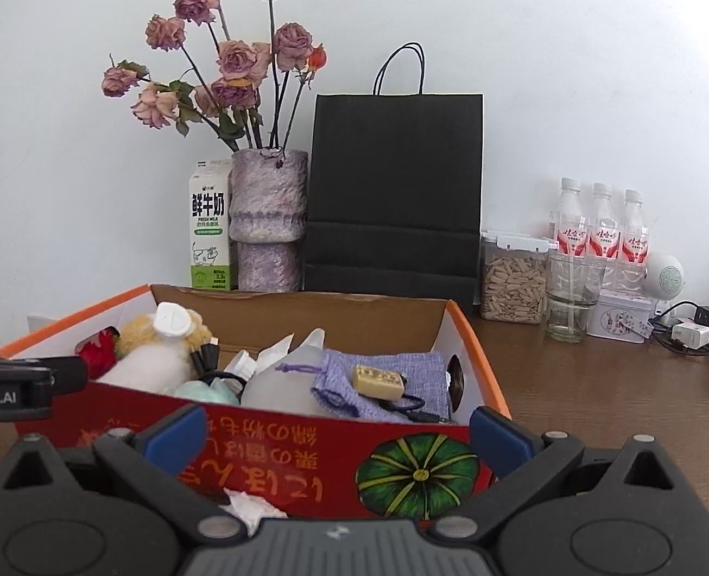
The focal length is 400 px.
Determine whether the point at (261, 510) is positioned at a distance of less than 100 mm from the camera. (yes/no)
no
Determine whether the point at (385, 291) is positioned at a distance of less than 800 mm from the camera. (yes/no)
yes
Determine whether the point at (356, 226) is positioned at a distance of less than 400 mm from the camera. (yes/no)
no
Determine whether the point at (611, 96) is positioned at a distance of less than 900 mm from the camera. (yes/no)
yes
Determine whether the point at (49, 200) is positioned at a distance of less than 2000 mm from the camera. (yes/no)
yes
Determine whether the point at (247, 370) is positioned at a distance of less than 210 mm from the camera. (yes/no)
no
